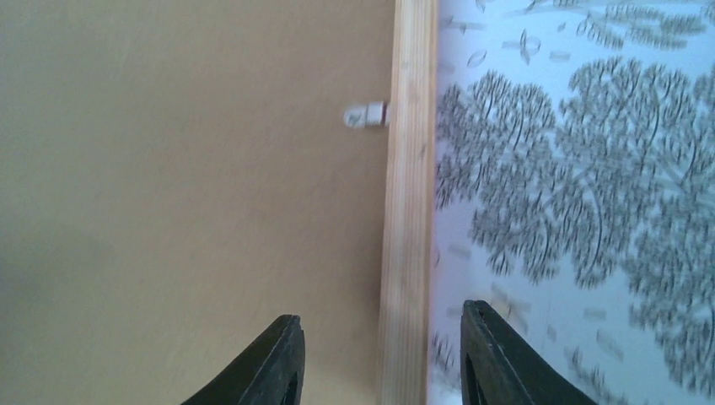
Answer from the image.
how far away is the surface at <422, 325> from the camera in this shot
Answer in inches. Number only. 4.7
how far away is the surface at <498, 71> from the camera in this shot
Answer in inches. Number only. 5.4
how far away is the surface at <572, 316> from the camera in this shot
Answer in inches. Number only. 4.5
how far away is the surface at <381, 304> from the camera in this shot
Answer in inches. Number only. 4.8
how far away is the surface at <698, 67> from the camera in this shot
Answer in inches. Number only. 4.7
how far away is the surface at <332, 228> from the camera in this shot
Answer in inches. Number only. 5.4
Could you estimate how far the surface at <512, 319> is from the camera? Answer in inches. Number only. 4.7
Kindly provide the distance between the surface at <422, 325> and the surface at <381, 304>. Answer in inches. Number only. 0.6
